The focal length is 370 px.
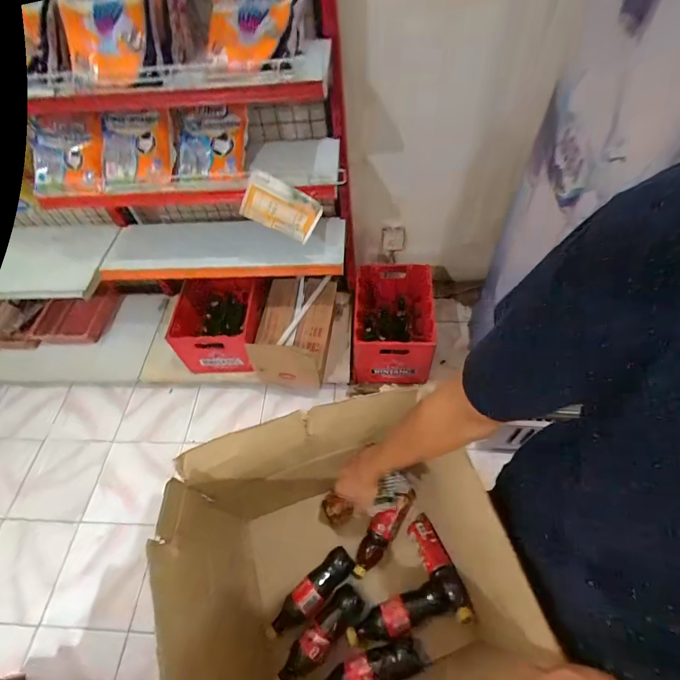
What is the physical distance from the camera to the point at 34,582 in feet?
4.048

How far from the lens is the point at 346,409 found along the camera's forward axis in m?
0.601

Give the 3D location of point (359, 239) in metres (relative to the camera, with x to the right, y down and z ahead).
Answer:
(0.081, -0.416, 1.539)

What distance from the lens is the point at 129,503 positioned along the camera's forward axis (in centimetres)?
135.2

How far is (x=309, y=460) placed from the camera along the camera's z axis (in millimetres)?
693

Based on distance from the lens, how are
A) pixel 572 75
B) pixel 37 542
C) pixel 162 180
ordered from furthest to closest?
pixel 37 542, pixel 162 180, pixel 572 75

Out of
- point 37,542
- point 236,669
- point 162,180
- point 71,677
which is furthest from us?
point 37,542

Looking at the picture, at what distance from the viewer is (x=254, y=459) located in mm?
612

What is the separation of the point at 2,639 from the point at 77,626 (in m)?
0.236

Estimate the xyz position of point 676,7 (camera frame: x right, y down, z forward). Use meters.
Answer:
(0.478, -0.471, 0.525)

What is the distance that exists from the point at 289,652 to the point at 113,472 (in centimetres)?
103.0

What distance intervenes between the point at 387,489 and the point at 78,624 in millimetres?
1201

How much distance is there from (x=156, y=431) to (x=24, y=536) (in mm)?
518

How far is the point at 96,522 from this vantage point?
132.7 centimetres

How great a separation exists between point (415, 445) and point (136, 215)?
138.7 centimetres

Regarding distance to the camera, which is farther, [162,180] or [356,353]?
[356,353]

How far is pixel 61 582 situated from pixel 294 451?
3.899ft

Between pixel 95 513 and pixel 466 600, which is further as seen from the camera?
pixel 95 513

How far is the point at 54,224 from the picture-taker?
1380mm

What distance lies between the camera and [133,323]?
171.7 centimetres

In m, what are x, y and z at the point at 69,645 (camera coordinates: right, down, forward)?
(-0.844, 0.952, 1.156)

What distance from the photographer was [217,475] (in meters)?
0.601

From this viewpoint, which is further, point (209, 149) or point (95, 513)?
point (95, 513)
